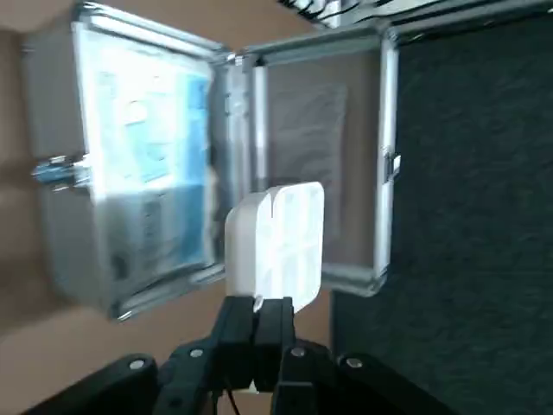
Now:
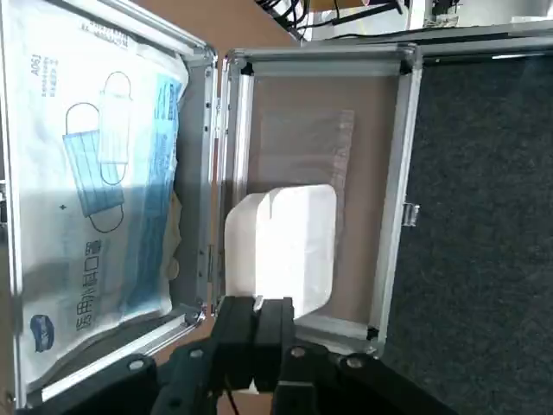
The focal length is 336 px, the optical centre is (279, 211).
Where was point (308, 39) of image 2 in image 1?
[334, 25]
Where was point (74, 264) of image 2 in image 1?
[137, 220]
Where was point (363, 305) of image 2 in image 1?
[367, 249]
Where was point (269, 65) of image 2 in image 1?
[277, 55]
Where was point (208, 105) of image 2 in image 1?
[227, 95]
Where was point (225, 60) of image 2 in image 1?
[238, 57]
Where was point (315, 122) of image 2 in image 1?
[316, 97]
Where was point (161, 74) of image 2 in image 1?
[190, 75]
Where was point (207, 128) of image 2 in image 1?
[228, 113]
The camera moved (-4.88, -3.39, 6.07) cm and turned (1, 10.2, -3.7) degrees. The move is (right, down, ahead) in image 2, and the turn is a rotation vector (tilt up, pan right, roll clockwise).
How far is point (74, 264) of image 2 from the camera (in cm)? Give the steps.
Same point in image 1: (137, 220)
Lens distortion: small
With the camera's turn undone = (137, 220) rotated by (-1, -10.2, 3.7) degrees = (59, 215)
Shift in y = 215 - 264 = -49 px
Pixels from centre = 215 - 211 = 4 px
Depth = (focal length × move down - pixels from centre × move ahead) / shift = (336 × (-3.39) - 4 × 6.07) / (-49) = (-1139.04 - 24.28) / (-49) = -1163.32 / (-49) = 23.7 cm
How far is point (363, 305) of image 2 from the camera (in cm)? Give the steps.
Same point in image 1: (367, 249)
Lens distortion: small
With the camera's turn undone = (367, 249) rotated by (-1, -10.2, 3.7) degrees = (303, 257)
Shift in x = 303 - 363 = -60 px
Pixels from centre = 303 - 279 = 24 px
Depth = (focal length × move right - pixels from centre × move ahead) / shift = (336 × (-4.88) - 24 × 6.07) / (-60) = (-1639.68 - 145.68) / (-60) = -1785.36 / (-60) = 29.8 cm
